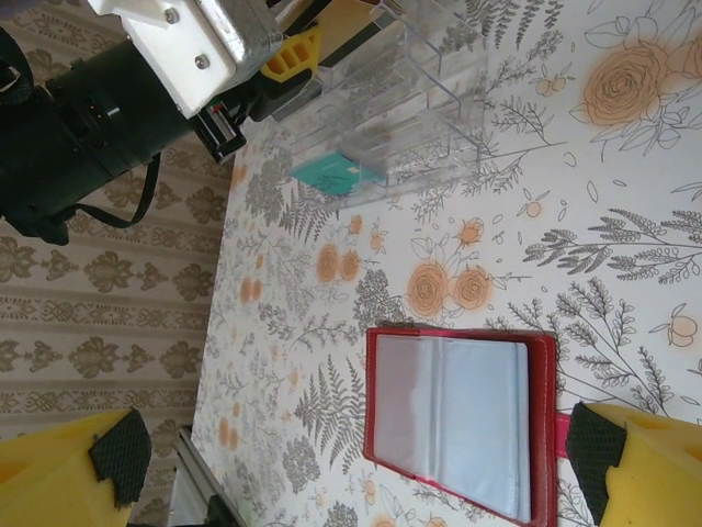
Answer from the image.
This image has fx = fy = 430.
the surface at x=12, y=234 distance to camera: 62 cm.
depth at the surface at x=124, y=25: 19 cm.
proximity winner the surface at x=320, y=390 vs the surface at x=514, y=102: The surface at x=514, y=102.
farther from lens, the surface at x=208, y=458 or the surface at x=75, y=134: The surface at x=208, y=458.
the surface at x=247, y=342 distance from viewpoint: 58 cm.
